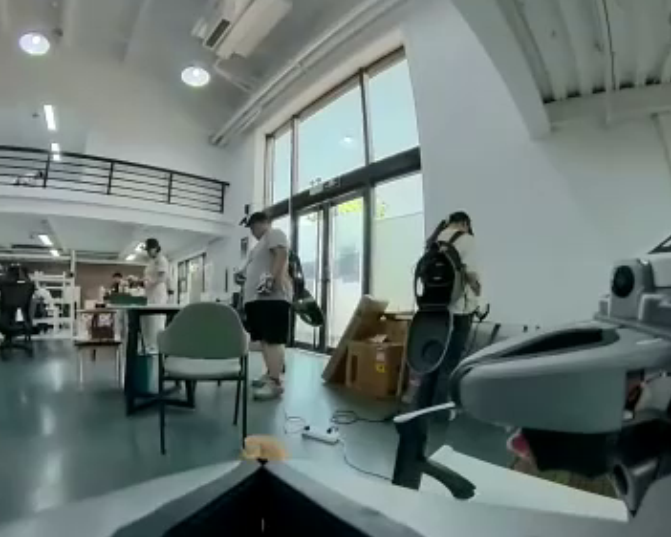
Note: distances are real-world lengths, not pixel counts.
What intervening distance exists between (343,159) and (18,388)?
5.00m

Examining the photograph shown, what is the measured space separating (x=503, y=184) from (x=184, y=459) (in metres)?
3.30

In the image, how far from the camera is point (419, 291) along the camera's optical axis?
2154 millimetres

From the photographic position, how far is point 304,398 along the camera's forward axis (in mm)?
2257

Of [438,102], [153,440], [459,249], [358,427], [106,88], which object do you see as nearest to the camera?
[153,440]

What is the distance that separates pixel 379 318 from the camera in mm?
3095

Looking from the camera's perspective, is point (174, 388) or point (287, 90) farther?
point (287, 90)

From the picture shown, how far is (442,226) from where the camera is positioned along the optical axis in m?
2.15

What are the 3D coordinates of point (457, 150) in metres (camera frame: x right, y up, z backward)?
(1.299, 1.240, -3.013)

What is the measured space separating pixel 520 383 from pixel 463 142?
3.41 meters

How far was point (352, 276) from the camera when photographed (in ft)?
13.97

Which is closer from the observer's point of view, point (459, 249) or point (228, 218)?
point (459, 249)

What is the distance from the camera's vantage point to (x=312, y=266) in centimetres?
480.7

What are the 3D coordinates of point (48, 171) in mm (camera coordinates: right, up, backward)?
(-5250, 2177, -3763)

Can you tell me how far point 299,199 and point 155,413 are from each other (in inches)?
167.78

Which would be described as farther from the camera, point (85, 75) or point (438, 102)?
point (85, 75)

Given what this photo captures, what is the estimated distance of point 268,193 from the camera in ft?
19.38

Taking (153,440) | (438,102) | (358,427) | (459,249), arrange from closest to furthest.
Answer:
(153,440), (358,427), (459,249), (438,102)

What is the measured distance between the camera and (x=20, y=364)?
6.173 feet

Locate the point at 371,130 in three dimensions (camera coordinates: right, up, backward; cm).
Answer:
(58.3, 202.0, -425.1)

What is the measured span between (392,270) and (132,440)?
3372 millimetres

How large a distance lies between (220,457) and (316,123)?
17.631 ft

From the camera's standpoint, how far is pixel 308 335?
469.9 cm
